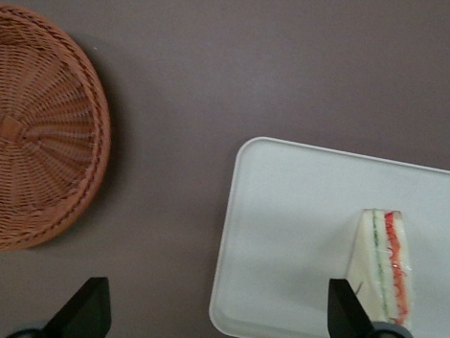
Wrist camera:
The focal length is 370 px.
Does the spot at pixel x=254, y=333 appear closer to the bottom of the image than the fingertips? yes
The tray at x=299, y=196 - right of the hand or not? yes
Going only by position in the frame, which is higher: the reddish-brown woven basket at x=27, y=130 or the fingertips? the reddish-brown woven basket at x=27, y=130
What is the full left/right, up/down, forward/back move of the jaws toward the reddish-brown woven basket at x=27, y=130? left: 27.2 centimetres, up: 4.2 centimetres, forward: 32.4 centimetres
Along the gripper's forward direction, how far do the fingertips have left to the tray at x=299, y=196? 30.9 centimetres
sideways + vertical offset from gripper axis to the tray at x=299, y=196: right: 7.7 centimetres, down: 4.1 centimetres
